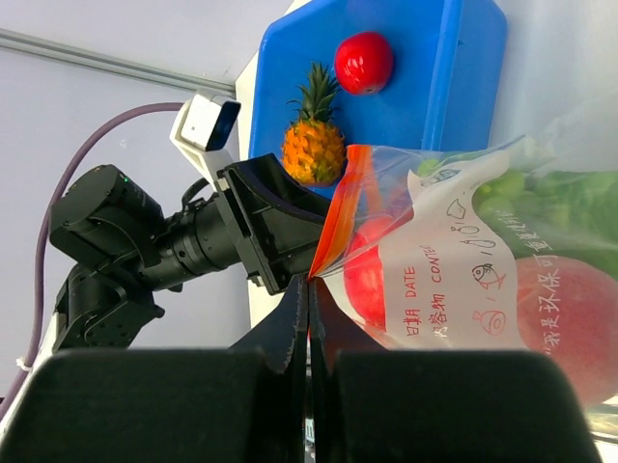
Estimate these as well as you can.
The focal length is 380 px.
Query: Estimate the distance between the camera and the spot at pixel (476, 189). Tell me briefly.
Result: 0.186 m from the camera.
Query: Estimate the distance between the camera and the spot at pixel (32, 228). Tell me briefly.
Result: 0.755 m from the camera.
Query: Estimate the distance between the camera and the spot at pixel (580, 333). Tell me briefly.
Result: 0.163 m from the camera.
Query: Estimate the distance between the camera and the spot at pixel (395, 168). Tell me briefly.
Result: 0.183 m from the camera.
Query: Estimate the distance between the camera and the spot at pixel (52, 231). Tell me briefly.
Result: 0.264 m from the camera.
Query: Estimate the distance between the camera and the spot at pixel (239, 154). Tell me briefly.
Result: 0.996 m from the camera.
